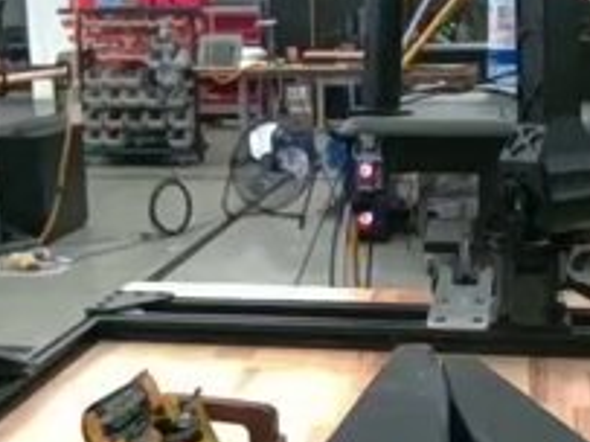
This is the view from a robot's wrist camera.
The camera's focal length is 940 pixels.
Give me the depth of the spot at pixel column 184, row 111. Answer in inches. 189.5 in.
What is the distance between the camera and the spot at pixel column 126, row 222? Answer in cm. It's about 421.6 cm away.
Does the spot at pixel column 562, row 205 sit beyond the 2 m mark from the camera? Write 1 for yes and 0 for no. 0
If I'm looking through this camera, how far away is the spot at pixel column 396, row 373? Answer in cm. 9.9 cm.
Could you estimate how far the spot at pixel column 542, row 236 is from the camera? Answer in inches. The spot at pixel column 542, row 236 sits about 27.9 in away.
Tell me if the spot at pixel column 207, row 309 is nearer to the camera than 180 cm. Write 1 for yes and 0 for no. 1
